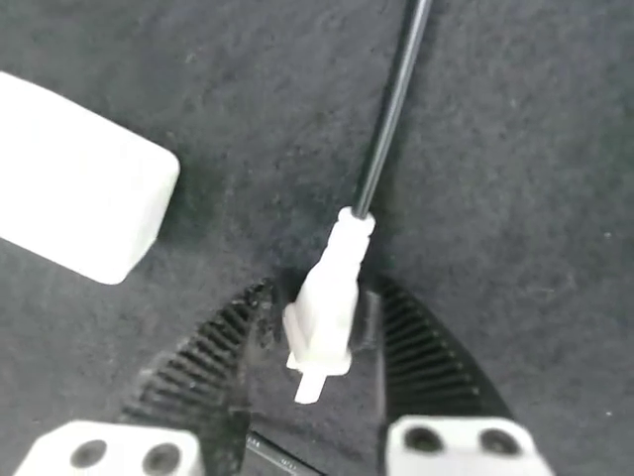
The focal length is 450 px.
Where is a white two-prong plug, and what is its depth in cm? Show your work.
Pixel: (325, 323)
Endpoints: (295, 300), (354, 310)
Size in the image = sqrt((354 - 295)^2 + (310 - 300)^2) = 60 px
True size: about 1.6 cm
Depth = focal length * true size / size in the image = 450 * 1.6 / 60 = 12.0 cm
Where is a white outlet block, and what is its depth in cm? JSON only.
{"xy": [80, 187], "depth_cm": 10.0}
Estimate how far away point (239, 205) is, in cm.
11.2
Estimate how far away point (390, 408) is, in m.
0.085
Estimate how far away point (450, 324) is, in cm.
12.6
